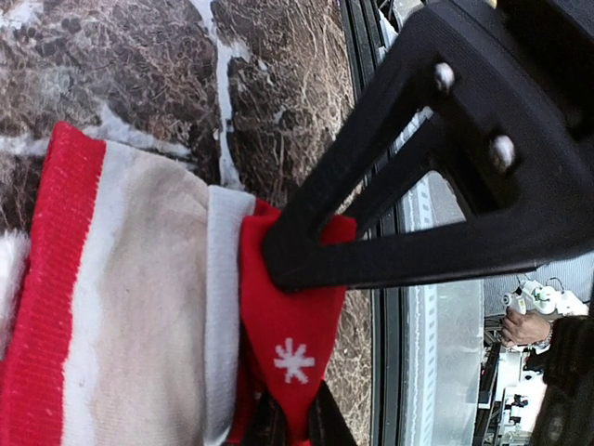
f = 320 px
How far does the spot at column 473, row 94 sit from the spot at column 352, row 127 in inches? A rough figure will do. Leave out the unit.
1
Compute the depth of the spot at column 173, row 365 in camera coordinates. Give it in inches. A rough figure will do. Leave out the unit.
3
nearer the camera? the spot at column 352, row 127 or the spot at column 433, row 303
spot at column 352, row 127
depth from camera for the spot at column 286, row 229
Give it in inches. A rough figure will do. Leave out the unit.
3
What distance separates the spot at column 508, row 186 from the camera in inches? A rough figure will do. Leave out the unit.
2
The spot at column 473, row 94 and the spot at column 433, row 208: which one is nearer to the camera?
spot at column 473, row 94
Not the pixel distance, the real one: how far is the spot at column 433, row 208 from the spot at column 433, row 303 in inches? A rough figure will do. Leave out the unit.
3
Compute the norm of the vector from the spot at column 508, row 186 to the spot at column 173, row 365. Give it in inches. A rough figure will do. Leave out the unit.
3
